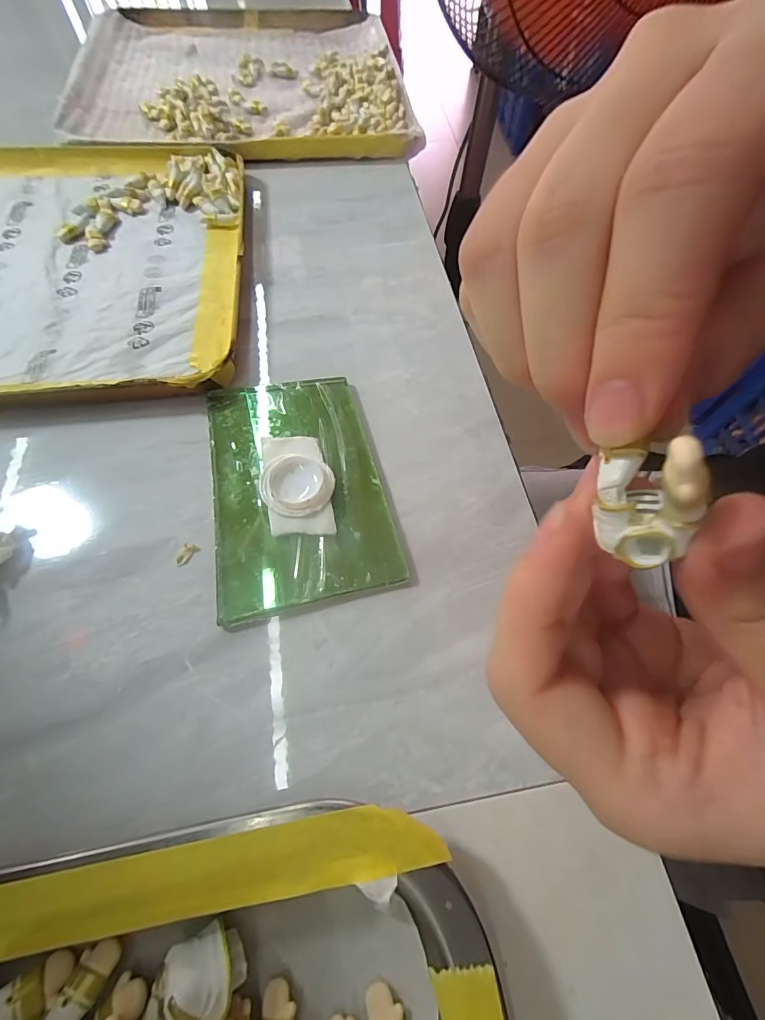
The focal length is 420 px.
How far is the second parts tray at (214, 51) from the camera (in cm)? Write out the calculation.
Edges: (55, 117), (417, 121)
Actual size ≈ 28.7 cm
Size in pixels = √((417 - 55)² + (121 - 117)²) = 362 px
Distance = focal length · actual size / size in pixels = 420 · 28.7 / 362 = 33.3 cm
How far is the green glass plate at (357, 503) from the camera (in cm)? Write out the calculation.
Edges: (310, 379), (310, 605)
Actual size ≈ 9.3 cm
Size in pixels = 605 - 379 = 226 px
Distance = focal length · actual size / size in pixels = 420 · 9.3 / 226 = 17.3 cm
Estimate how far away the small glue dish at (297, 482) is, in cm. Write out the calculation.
Edges: (260, 485), (335, 485)
Actual size ≈ 3.0 cm
Size in pixels = 335 - 260 = 75 px
Distance = focal length · actual size / size in pixels = 420 · 3.0 / 75 = 16.8 cm
